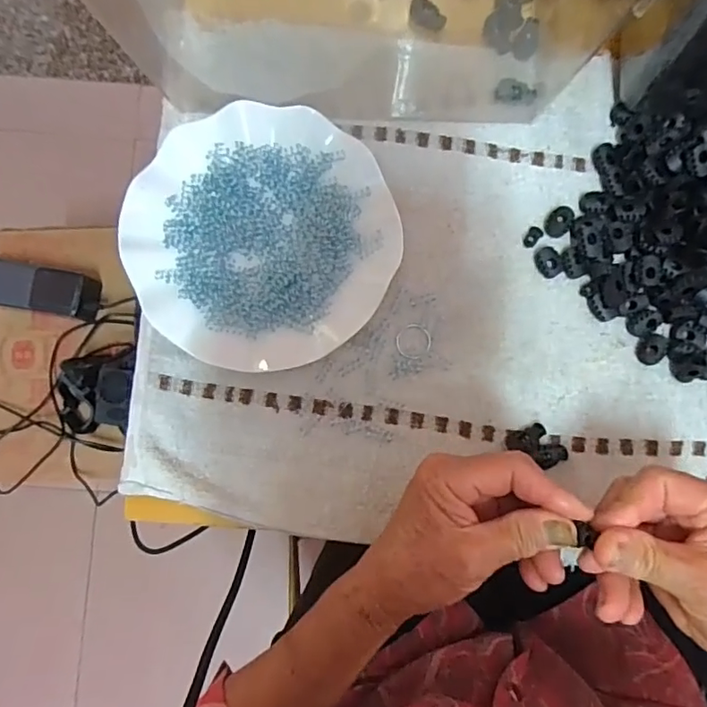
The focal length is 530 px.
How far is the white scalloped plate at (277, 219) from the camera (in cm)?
37.4
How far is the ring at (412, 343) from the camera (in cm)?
37.5
